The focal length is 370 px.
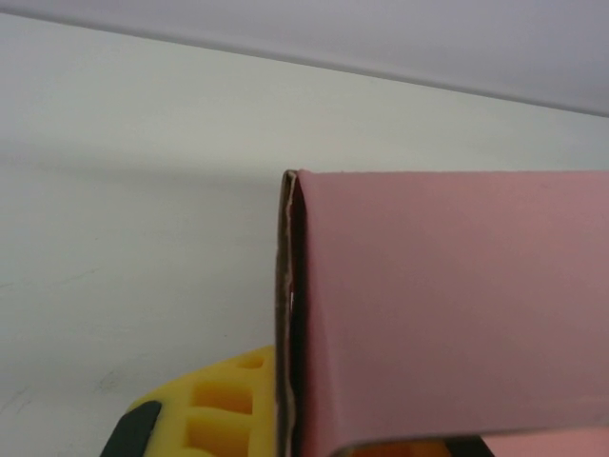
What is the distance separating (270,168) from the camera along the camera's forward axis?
1.180 ft

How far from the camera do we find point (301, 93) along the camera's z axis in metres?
0.44

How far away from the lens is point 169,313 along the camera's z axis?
0.26 m

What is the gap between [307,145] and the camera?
39.1cm

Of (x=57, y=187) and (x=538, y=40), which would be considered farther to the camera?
(x=538, y=40)

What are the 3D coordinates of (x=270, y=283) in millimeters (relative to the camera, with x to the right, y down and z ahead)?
(-24, 42, 289)

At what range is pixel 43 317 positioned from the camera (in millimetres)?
239

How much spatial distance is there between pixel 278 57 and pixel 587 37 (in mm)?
419

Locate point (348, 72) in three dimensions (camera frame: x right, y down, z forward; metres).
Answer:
(0.062, -0.205, 0.490)

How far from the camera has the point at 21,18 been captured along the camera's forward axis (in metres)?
0.41

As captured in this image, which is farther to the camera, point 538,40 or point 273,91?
point 538,40

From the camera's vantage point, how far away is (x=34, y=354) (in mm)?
226

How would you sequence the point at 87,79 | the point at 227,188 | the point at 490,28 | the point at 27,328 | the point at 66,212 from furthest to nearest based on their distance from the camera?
the point at 490,28, the point at 87,79, the point at 227,188, the point at 66,212, the point at 27,328

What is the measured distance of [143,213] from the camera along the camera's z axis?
0.984ft

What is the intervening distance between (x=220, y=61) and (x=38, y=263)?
0.993ft

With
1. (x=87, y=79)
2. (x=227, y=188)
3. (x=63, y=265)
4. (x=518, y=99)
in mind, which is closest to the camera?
(x=63, y=265)

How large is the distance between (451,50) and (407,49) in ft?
0.20

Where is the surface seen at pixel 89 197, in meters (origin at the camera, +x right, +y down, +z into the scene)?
(-0.170, -0.025, 0.298)

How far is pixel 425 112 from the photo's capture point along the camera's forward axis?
0.48 meters

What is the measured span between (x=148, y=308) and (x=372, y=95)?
1.202ft

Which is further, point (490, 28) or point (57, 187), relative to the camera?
point (490, 28)

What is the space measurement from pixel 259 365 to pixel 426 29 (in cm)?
52.1

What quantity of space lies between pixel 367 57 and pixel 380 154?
18.3 centimetres
